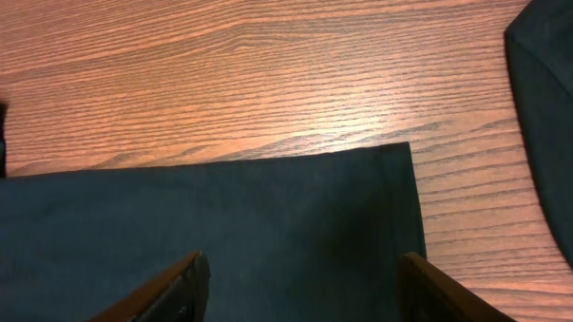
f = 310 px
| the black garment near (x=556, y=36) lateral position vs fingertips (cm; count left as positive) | -17.4 |
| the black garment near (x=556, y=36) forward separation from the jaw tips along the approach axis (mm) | 154 |
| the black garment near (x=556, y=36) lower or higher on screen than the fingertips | higher |
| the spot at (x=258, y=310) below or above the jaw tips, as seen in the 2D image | below |
